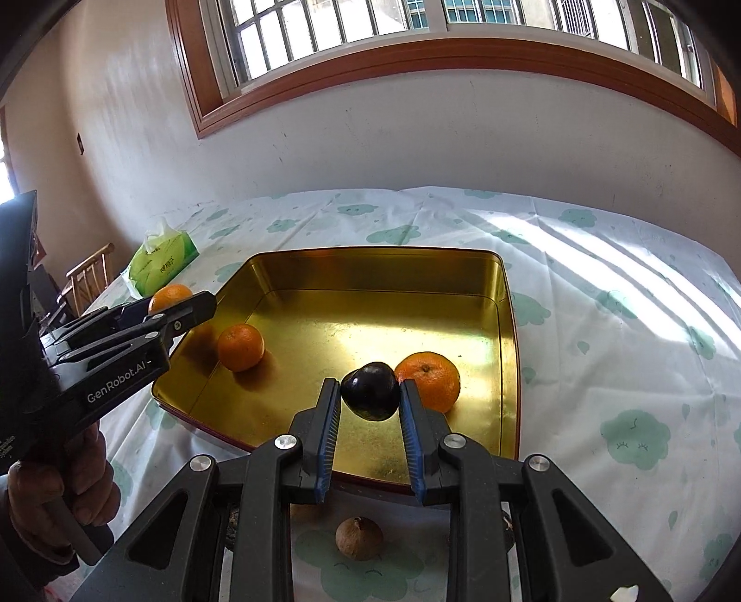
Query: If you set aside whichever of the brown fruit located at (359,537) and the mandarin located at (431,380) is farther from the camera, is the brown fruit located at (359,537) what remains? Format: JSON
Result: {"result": "yes"}
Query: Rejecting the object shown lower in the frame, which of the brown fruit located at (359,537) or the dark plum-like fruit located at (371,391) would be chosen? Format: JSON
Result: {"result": "the dark plum-like fruit"}
